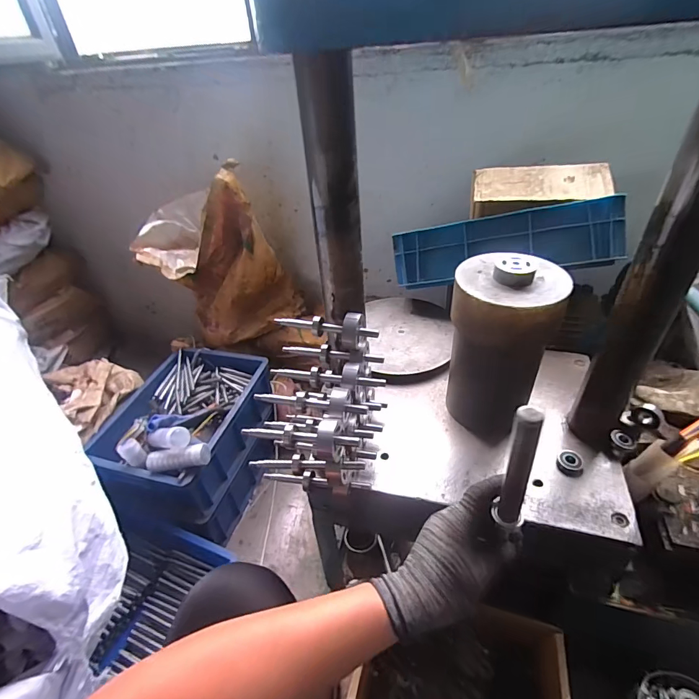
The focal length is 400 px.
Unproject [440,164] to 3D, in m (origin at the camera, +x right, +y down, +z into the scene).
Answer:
(0.236, -0.478, 1.030)

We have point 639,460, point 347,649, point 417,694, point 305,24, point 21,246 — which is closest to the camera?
point 347,649

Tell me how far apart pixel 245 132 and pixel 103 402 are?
814mm

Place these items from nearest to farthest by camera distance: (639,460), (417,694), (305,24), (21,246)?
(305,24) < (639,460) < (417,694) < (21,246)

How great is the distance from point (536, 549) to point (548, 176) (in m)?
0.757

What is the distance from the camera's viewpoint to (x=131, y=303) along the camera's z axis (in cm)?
164.4

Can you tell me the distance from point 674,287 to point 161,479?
926 mm

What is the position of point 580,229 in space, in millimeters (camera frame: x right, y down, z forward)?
(434, -225, 749)

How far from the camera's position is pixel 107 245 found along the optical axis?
4.968 ft

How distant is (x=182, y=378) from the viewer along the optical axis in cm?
112.7

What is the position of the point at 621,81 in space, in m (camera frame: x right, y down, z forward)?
(0.566, -0.559, 0.831)

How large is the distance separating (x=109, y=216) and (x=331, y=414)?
1391 mm

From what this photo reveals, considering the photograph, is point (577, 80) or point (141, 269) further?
point (141, 269)

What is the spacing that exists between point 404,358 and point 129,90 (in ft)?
3.467

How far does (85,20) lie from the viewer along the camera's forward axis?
1243mm

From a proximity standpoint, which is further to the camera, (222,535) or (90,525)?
(222,535)

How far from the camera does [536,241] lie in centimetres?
78.3

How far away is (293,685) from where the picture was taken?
0.338m

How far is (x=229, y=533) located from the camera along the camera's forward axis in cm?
101.6

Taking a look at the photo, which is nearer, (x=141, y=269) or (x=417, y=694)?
(x=417, y=694)

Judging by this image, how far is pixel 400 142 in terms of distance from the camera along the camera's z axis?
1027 millimetres

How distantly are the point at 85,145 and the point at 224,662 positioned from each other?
1.492 metres

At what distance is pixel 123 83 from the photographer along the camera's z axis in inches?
42.22
